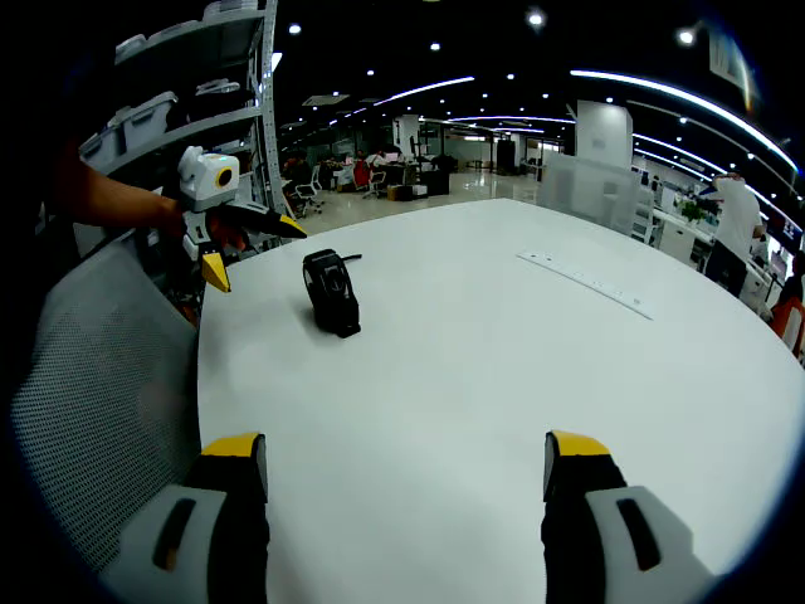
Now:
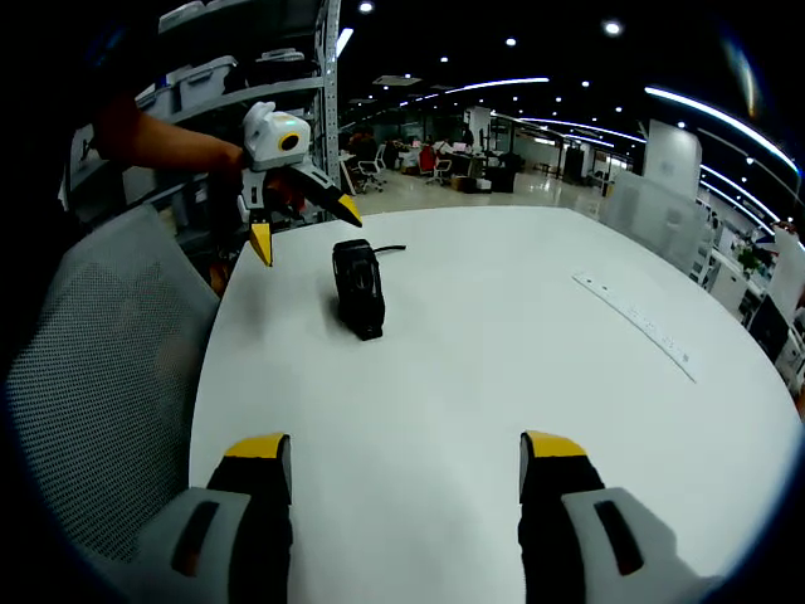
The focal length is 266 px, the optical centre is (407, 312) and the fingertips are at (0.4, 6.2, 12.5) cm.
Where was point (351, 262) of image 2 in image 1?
[323, 269]
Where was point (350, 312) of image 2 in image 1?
[326, 316]
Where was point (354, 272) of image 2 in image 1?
[327, 277]
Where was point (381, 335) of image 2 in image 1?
[359, 331]
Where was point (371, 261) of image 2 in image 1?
[340, 266]
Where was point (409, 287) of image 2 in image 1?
[373, 289]
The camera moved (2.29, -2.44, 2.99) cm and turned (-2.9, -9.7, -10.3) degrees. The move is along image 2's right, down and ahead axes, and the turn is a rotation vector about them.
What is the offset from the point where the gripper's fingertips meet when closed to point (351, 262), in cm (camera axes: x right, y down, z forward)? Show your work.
Match in image 1: (323, 269)
Lens distortion: too large to triangulate
Depth ≈ 27.0 cm
Right of the camera ≈ -5.8 cm
Down from the camera ≈ -5.2 cm
Offset = (right, down, depth) - fingertips = (-5.8, -5.2, 27.0) - (0.4, 6.2, 12.5) = (-6.2, -11.4, 14.5) cm
Between the fingers? no
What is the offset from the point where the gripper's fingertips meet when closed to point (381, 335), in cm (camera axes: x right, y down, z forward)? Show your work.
Match in image 1: (359, 331)
Lens distortion: small
With the camera's turn undone = (359, 331) rotated by (2.9, 9.7, 10.3) degrees = (403, 313)
Shift in x = 403 - 381 = 22 px
Pixels from centre = 403 - 407 = -4 px
Depth = (focal length * move right - pixels from centre * move ahead) / shift = (266 * 2.29 - (-4) * 2.99) / 22 = (609.14 - (-11.96)) / 22 = 621.1 / 22 = 28.2 cm
Right of the camera = (x - centre x) * depth / focal length = (381 - 407) * 28.2 / 266 = -2.8 cm
Down from the camera = (y - centre y) * depth / focal length = (335 - 312) * 28.2 / 266 = 2.4 cm
Offset = (right, down, depth) - fingertips = (-2.8, 2.4, 28.2) - (0.4, 6.2, 12.5) = (-3.2, -3.8, 15.7) cm
Between the fingers? no
